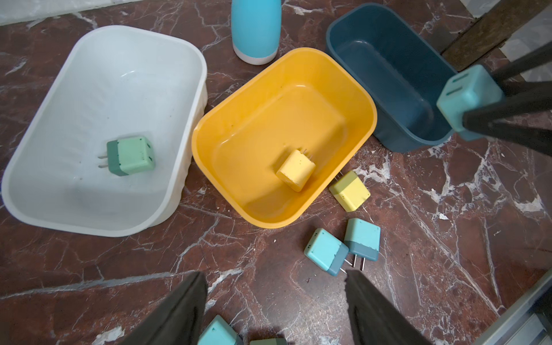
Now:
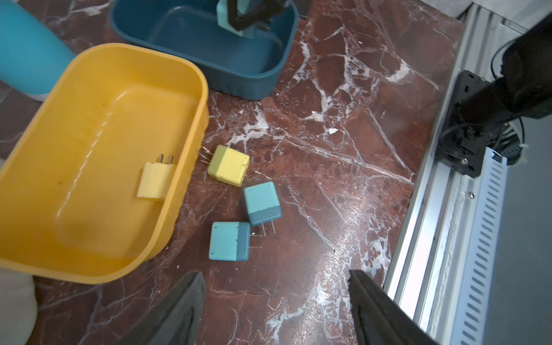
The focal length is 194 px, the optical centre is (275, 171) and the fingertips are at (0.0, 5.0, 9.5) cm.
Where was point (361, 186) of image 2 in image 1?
[448, 283]
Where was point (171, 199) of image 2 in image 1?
[316, 196]
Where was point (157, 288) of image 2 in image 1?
[254, 246]
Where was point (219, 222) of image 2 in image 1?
[326, 231]
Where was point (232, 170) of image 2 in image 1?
[354, 197]
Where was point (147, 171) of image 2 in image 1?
[294, 157]
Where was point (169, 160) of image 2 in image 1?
[310, 158]
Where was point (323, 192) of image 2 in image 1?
[412, 264]
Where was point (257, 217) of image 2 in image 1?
[357, 248]
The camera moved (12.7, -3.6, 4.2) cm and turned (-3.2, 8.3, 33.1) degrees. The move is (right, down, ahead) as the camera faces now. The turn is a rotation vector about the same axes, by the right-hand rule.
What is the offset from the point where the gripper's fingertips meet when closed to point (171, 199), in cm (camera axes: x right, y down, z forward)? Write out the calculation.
In image 1: (316, 196)
Lens distortion: small
With the camera's turn undone = (316, 196) rotated by (3.2, -8.3, -33.1) degrees = (292, 167)
Parallax in x = 292 - 171 = 121 px
Pixels from centre = 292 - 275 = 17 px
Depth = (focal length · move right - pixels from centre · move ahead) / parallax = (194 · 12.7 - 17 · 4.2) / 121 = (2463.8 - 71.4) / 121 = 2392.4 / 121 = 19.8 cm
Right of the camera ≈ -10.6 cm
Down from the camera ≈ 2.7 cm
From the fingertips = (right, down, depth) - fingertips = (-10.6, 2.7, 19.8) - (0.0, 5.0, 9.5) = (-10.6, -2.3, 10.3) cm
Between the fingers? no
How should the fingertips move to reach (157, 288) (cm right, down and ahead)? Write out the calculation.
In image 1: (254, 246)
Lens distortion: small
With the camera's turn undone = (254, 246) rotated by (3.2, -8.3, -33.1) degrees = (269, 242)
Parallax in x = 269 - 157 = 112 px
Pixels from centre = 269 - 275 = -6 px
Depth = (focal length · move right - pixels from centre · move ahead) / parallax = (194 · 12.7 - (-6) · 4.2) / 112 = (2463.8 - (-25.2)) / 112 = 2489 / 112 = 22.2 cm
Right of the camera ≈ -13.5 cm
Down from the camera ≈ 12.6 cm
From the fingertips = (right, down, depth) - fingertips = (-13.5, 12.6, 22.2) - (0.0, 5.0, 9.5) = (-13.5, 7.6, 12.7) cm
Between the fingers? no
